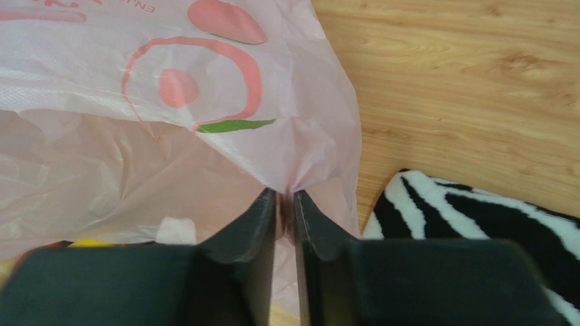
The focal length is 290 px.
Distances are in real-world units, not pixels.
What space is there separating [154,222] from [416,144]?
11.78 inches

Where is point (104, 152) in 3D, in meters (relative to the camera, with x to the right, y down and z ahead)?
(-0.201, -0.011, 0.321)

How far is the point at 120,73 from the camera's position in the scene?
168mm

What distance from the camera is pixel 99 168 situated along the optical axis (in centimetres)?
31.7

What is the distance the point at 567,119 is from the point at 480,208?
0.465 ft

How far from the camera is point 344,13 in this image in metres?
0.384

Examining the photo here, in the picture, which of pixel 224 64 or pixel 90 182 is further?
pixel 90 182

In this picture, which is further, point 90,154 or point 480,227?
point 90,154

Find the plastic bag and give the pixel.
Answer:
(170, 102)

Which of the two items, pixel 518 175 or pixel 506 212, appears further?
pixel 518 175

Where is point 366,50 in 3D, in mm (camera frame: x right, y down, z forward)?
(101, -140, 365)

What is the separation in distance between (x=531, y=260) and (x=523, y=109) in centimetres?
15.7

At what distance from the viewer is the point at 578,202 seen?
280mm

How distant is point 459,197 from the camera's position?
10.66 inches

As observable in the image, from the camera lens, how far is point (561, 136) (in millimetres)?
296

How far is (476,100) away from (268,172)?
0.290 meters

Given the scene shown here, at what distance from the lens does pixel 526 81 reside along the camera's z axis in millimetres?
314

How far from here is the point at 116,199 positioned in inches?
12.31
